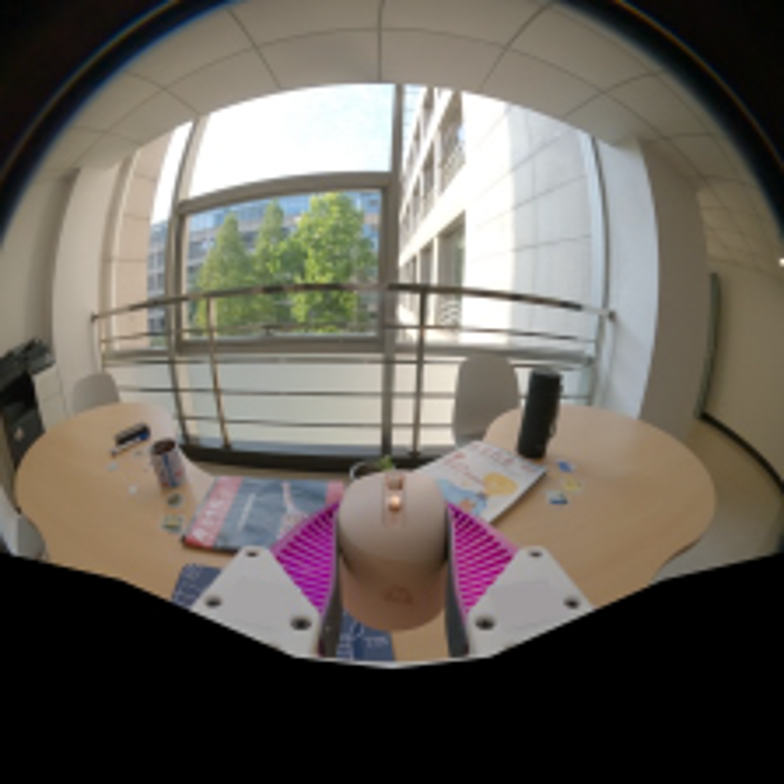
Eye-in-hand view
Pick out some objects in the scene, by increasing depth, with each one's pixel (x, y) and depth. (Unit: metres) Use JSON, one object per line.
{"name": "dark blue notebook", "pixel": [358, 642], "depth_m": 0.265}
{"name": "small blue card", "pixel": [358, 642], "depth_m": 0.265}
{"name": "small blue card", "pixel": [194, 579], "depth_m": 0.305}
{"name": "magazine", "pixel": [236, 512], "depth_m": 0.468}
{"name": "soda can", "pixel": [166, 460], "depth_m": 0.481}
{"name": "magazine", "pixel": [481, 477], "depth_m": 0.603}
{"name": "black cylindrical speaker", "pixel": [537, 428], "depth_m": 0.671}
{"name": "white chair", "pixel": [488, 386], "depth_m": 1.456}

